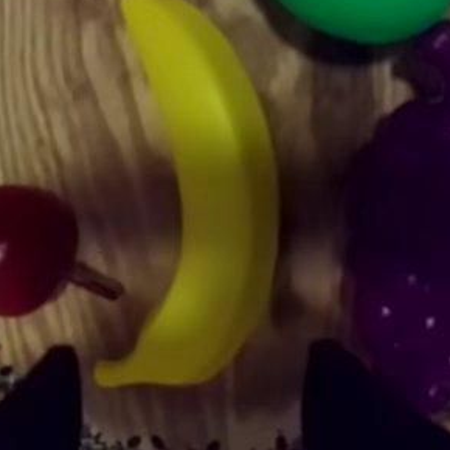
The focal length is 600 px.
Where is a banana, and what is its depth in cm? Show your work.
Position in the image: (210, 312)
Edge pixels: (181, 384), (207, 19)
Apparent size = sqrt((207 - 181)^2 + (384 - 19)^2) = 366 px
Real size: about 13.6 cm
Depth = focal length * real size / apparent size = 600 * 13.6 / 366 = 22.3 cm
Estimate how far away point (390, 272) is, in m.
0.181
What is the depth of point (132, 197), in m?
0.241
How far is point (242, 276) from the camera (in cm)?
19.9
